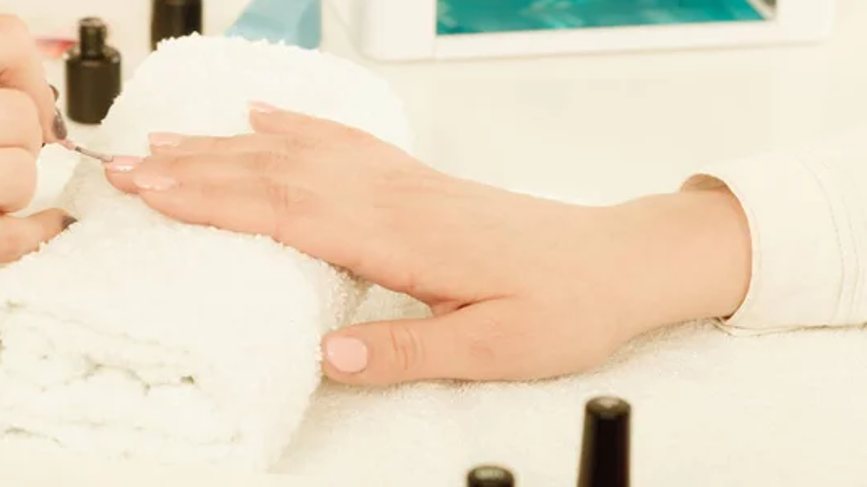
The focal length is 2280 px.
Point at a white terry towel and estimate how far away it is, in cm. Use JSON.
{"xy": [171, 283], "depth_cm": 83.2}
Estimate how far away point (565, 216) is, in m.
0.921
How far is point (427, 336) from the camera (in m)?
0.873
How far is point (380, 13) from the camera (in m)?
1.202
